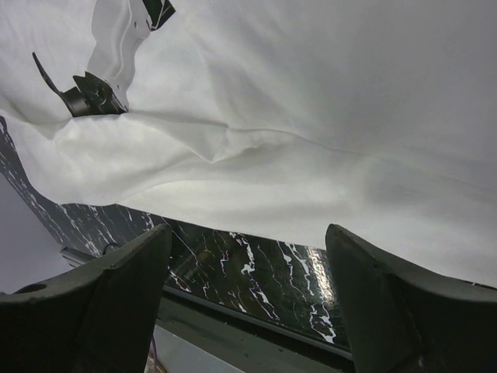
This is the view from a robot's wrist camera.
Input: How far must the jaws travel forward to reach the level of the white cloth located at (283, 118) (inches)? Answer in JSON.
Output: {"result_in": 2.2}
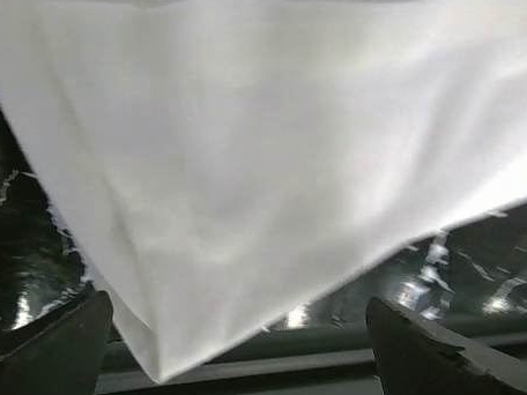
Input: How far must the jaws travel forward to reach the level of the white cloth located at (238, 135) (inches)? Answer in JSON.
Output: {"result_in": 1.6}
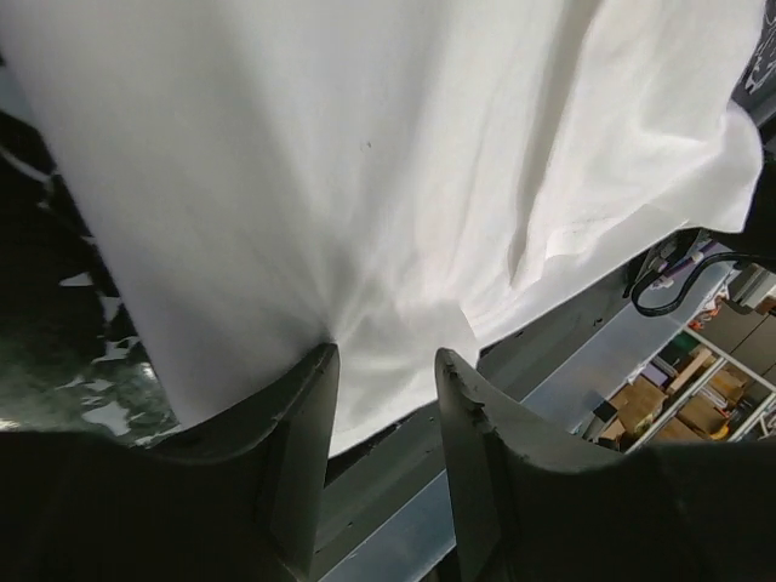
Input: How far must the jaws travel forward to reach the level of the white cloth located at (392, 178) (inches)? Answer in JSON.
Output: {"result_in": 0.8}
